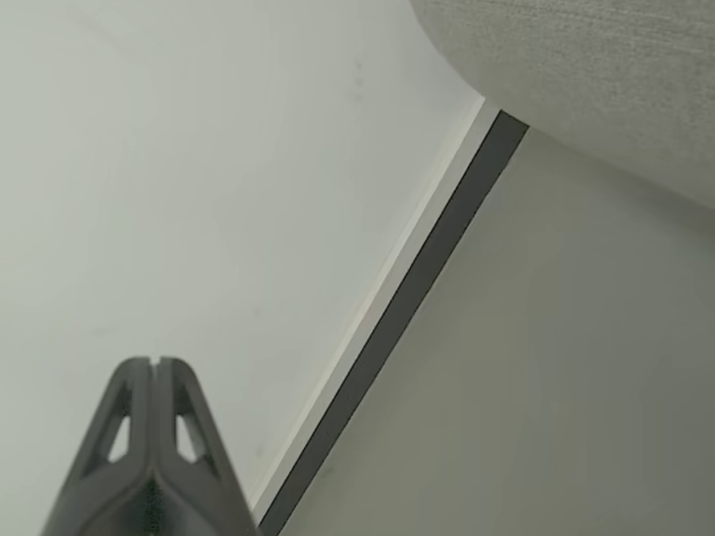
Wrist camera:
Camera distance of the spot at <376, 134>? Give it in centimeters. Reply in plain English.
In camera coordinates, the spot at <376, 134> has a depth of 73.8 centimeters.
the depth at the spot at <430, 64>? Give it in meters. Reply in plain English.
Relative to the camera, the spot at <430, 64> sits at a depth of 0.727 meters.
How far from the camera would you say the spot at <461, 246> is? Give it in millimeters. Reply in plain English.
The estimated depth of the spot at <461, 246> from the camera is 833 millimeters.
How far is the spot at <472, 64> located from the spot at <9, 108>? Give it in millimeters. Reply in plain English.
Going straight from the spot at <472, 64> to the spot at <9, 108> covers 431 millimeters.
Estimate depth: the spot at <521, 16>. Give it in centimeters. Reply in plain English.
Relative to the camera, the spot at <521, 16> sits at a depth of 32.7 centimeters.
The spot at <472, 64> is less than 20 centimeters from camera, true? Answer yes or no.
no
